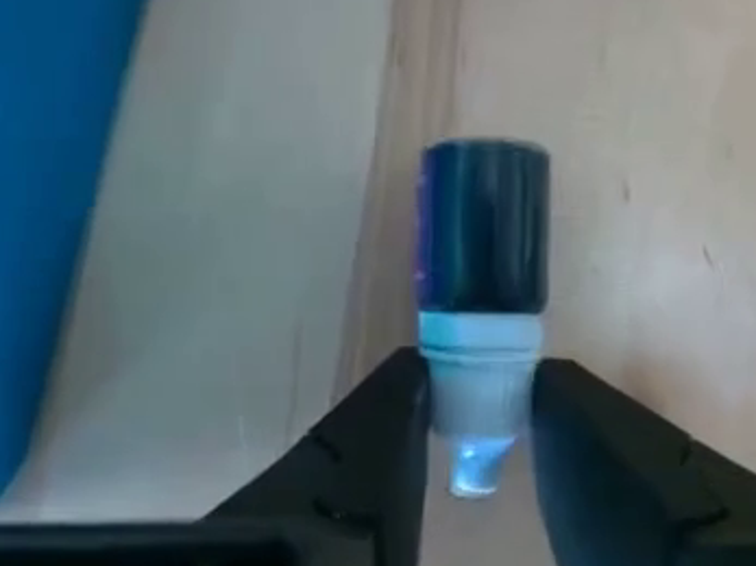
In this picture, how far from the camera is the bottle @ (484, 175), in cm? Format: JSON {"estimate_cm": 9.4}
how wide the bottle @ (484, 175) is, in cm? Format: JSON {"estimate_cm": 1.6}
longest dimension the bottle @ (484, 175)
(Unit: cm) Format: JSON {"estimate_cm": 4.9}
